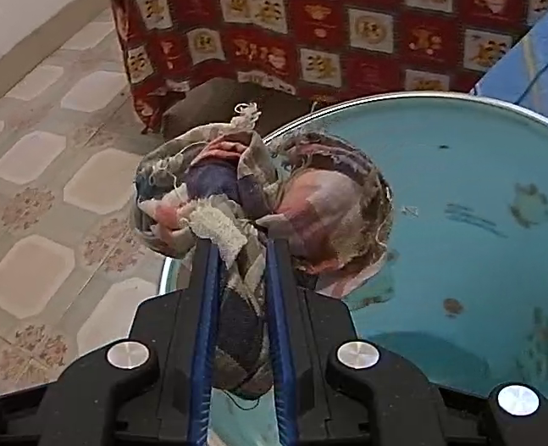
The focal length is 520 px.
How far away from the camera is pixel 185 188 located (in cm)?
14.4

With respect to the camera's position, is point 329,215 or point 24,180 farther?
point 24,180

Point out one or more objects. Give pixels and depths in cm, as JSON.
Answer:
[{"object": "turquoise bin", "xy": [520, 248], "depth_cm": 30.0}, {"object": "tiled floor", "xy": [3, 214], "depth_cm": 117.2}]

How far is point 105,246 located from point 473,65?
795 mm

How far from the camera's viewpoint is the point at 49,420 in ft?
0.212

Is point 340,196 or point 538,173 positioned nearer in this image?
point 340,196

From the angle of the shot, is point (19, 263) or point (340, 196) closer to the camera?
point (340, 196)

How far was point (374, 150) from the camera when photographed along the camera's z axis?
0.303 metres

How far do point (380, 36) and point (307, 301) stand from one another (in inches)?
31.12

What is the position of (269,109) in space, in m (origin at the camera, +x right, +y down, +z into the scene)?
(-0.009, -0.270, 1.232)

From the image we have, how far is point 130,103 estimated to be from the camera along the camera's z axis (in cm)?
138.0

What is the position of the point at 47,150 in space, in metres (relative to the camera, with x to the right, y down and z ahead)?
(-0.611, -0.181, 1.313)

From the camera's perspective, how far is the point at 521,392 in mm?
72

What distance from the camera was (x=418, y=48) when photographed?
79.2 centimetres

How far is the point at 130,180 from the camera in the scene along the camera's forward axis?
1.179 meters

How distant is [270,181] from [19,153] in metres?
1.388

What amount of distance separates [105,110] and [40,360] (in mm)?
756

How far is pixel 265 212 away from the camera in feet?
0.447
